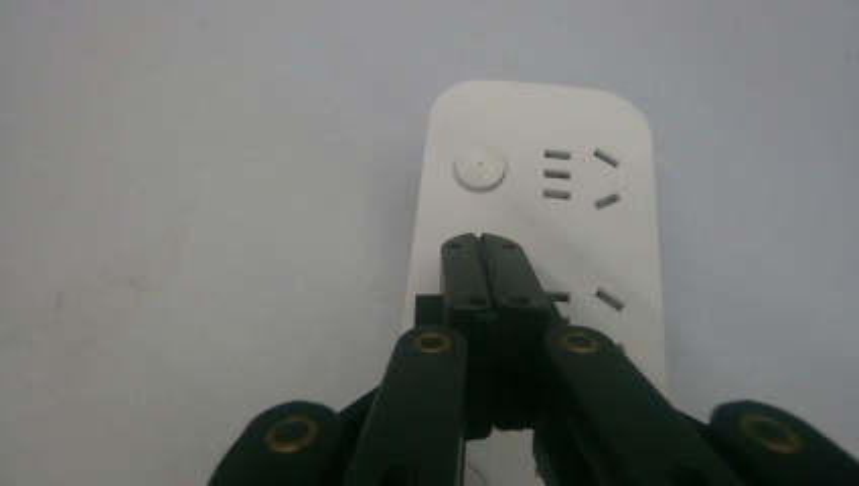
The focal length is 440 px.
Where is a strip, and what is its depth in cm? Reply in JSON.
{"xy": [537, 130], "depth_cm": 12.7}
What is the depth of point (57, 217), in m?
0.153
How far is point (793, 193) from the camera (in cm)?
15.9
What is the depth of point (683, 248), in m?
0.152
